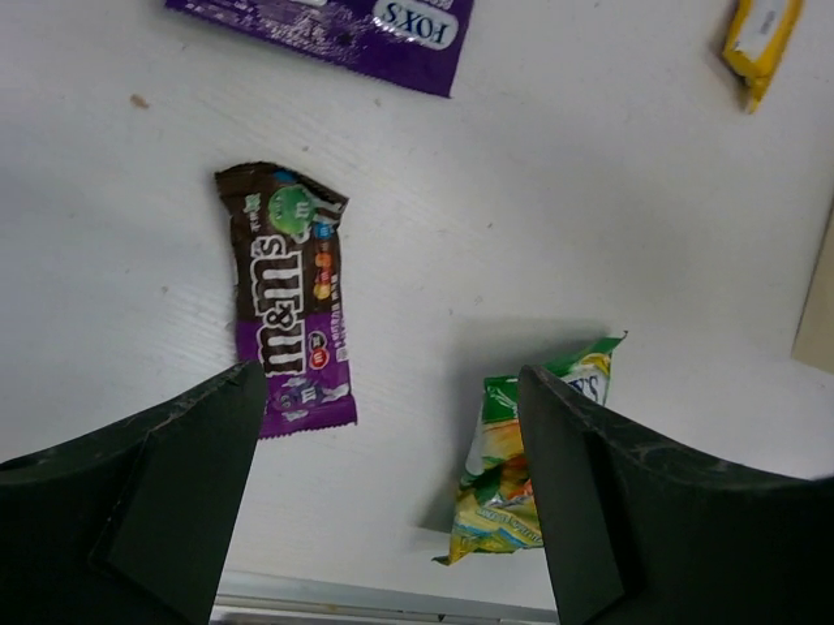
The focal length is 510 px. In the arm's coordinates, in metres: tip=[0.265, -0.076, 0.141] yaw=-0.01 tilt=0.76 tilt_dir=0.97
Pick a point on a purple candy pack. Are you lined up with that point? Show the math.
Purple candy pack: pixel (284, 215)
Going straight down, the gripper lands at: (288, 297)
Error right in the image ≈ 0.001 m
Error up in the image ≈ 0.038 m
Image right, in the arm's axes = (cos(yaw), sin(yaw)) = (cos(-0.01), sin(-0.01)) = (1.000, -0.010)
Image up, in the arm's axes = (-sin(yaw), cos(yaw)) = (0.010, 1.000)
Move = error right × image right + error up × image up = 0.001 × (1.000, -0.010) + 0.038 × (0.010, 1.000) = (0.001, 0.038) m
Goal = tip + move = (0.265, -0.076) + (0.001, 0.038) = (0.266, -0.038) m
Length of the move = √(0.001² + 0.038²) = 0.038 m
Lined up (within 0.02 m)? 0.038 ≥ 0.02, so no
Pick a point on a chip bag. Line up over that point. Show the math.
Chip bag: pixel (497, 517)
Going straight down, the gripper lands at: (288, 297)
Error right in the image ≈ 0.123 m
Error up in the image ≈ -0.159 m
Image right, in the arm's axes = (cos(yaw), sin(yaw)) = (cos(-0.01), sin(-0.01)) = (1.000, -0.010)
Image up, in the arm's axes = (-sin(yaw), cos(yaw)) = (0.010, 1.000)
Move = error right × image right + error up × image up = 0.123 × (1.000, -0.010) + (-0.159) × (0.010, 1.000) = (0.121, -0.160) m
Goal = tip + move = (0.265, -0.076) + (0.121, -0.160) = (0.386, -0.236) m
Length of the move = √(0.121² + (-0.160)²) = 0.201 m
Lined up before the move (within 0.02 m)? 0.201 ≥ 0.02, so no
